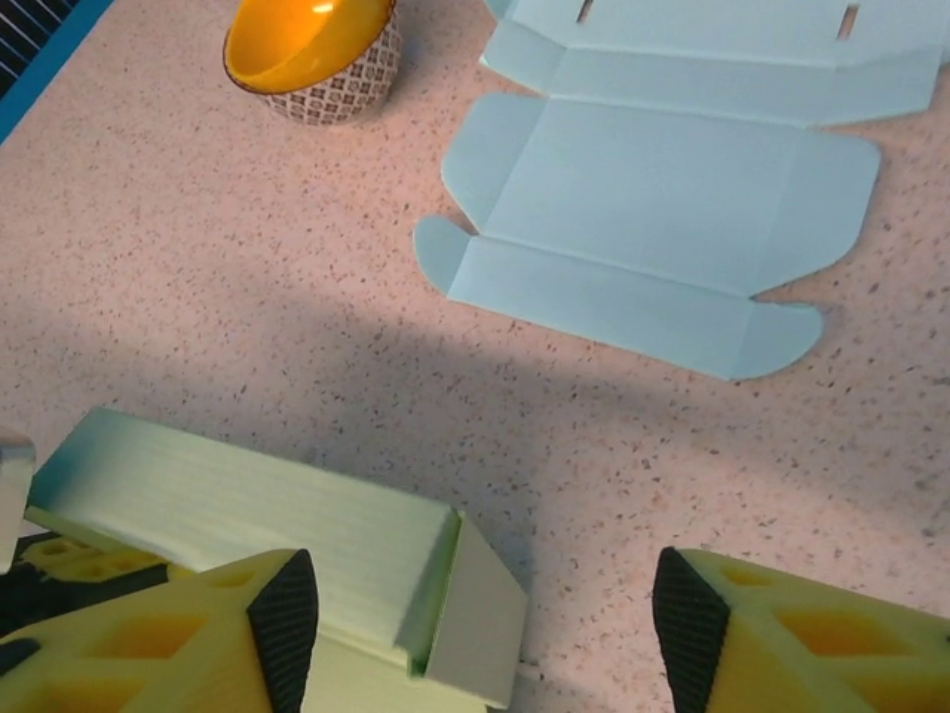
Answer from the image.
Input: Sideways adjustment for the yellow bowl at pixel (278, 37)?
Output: Probably 13.0cm to the left.
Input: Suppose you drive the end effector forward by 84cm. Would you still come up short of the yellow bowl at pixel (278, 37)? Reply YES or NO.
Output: NO
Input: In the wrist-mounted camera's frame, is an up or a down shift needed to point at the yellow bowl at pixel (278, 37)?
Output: The answer is up.
